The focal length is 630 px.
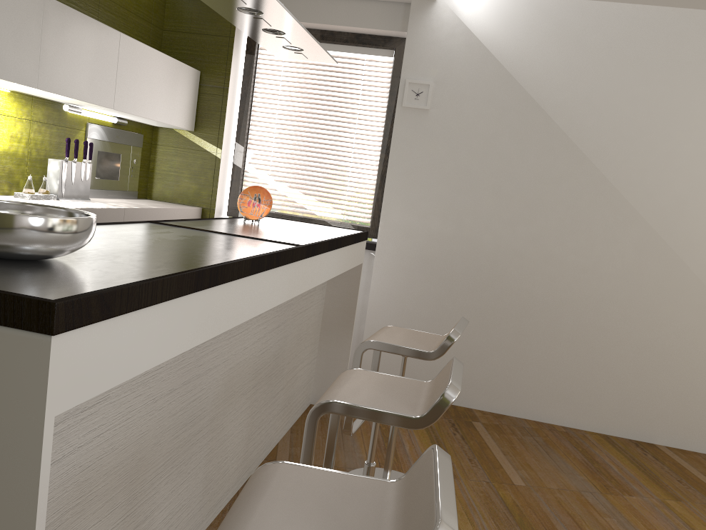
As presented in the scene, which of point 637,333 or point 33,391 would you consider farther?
point 637,333

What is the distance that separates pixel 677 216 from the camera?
4.00 m

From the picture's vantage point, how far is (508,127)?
4149 mm

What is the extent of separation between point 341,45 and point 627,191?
2.23 meters

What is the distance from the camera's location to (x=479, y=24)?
4.12 metres

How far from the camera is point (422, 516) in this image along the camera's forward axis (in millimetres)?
1129

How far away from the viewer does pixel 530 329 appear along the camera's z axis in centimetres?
424

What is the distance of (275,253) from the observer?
2.06 meters

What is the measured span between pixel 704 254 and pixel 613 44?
1.45m

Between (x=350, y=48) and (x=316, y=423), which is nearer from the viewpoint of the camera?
(x=316, y=423)

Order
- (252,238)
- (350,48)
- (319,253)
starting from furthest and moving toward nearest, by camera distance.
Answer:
(350,48)
(319,253)
(252,238)

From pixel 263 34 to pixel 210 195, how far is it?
81.9 inches

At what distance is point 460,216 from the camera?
168 inches

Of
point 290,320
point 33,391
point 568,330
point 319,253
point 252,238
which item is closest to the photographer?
point 33,391

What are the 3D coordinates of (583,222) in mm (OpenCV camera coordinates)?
(1501, -276, 4113)

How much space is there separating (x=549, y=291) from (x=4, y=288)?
144 inches

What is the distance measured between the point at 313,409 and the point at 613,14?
3.37 m

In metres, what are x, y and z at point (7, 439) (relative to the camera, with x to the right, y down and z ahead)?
(-0.56, 0.28, 1.03)

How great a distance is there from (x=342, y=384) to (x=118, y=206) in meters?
2.26

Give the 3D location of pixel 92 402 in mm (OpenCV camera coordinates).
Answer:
(-624, 329, 1520)

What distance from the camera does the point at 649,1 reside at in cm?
385

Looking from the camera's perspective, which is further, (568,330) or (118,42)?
(568,330)

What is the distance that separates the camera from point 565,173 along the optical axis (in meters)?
4.11
